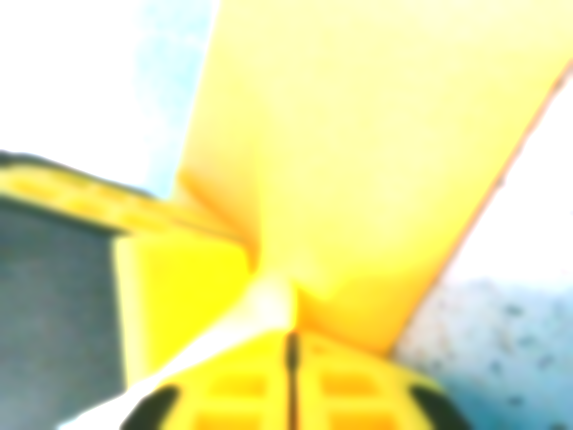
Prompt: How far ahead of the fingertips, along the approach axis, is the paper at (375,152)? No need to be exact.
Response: About 8 mm.

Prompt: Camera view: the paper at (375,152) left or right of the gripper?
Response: Right.

